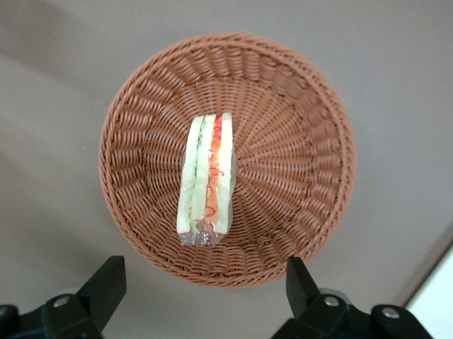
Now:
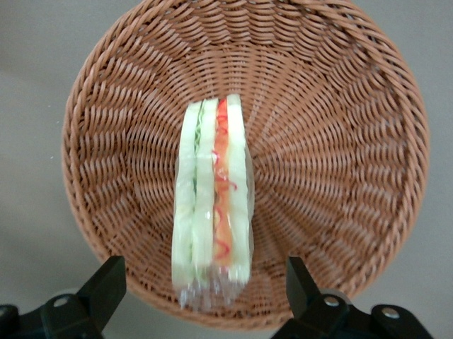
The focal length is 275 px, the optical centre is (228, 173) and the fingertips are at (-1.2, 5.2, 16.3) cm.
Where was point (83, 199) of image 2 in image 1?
[111, 178]
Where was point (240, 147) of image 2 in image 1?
[228, 149]
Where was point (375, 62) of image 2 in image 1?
[323, 100]
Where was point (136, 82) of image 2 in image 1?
[158, 98]
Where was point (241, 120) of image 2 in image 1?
[231, 131]
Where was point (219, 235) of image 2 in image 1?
[209, 203]
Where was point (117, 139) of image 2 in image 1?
[138, 137]
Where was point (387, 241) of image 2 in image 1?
[326, 225]
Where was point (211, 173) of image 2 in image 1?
[207, 163]
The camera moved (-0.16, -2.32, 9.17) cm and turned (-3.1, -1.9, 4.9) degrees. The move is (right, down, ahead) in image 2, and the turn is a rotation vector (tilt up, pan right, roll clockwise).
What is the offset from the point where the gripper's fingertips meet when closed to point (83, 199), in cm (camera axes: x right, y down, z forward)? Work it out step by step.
Match in image 1: (111, 178)
Lens distortion: small
With the camera's turn undone = (111, 178) rotated by (3.1, 1.9, -4.9) degrees = (122, 173)
Parallax in x = 122 - 83 = 39 px
Pixels from centre = 122 - 228 = -106 px
Depth = (focal length · move right - pixels from centre · move ahead) / parallax = (275 · (-0.16) - (-106) · 9.17) / 39 = (-44 - (-972.02)) / 39 = 928.02 / 39 = 23.8 cm
Right of the camera = (x - centre x) · depth / focal length = (83 - 228) · 23.8 / 275 = -12.5 cm
Down from the camera = (y - centre y) · depth / focal length = (199 - 173) · 23.8 / 275 = 2.3 cm
Offset = (right, down, depth) - fingertips = (-12.5, 2.3, 23.8) - (-1.2, 5.2, 16.3) = (-11.3, -2.9, 7.5) cm
Would the fingertips close on that exact spot? no
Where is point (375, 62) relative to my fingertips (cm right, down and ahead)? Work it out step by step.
Match in image 1: (323, 100)
Lens distortion: small
With the camera's turn undone = (323, 100) rotated by (3.1, 1.9, -4.9) degrees = (328, 74)
Parallax in x = 328 - 375 = -47 px
Pixels from centre = 328 - 228 = 100 px
Depth = (focal length · move right - pixels from centre · move ahead) / parallax = (275 · (-0.16) - 100 · 9.17) / (-47) = (-44 - 917) / (-47) = -961 / (-47) = 20.4 cm
Right of the camera = (x - centre x) · depth / focal length = (375 - 228) · 20.4 / 275 = 10.9 cm
Down from the camera = (y - centre y) · depth / focal length = (62 - 173) · 20.4 / 275 = -8.2 cm
Offset = (right, down, depth) - fingertips = (10.9, -8.2, 20.4) - (-1.2, 5.2, 16.3) = (12.1, -13.4, 4.1) cm
Would the fingertips close on that exact spot? no
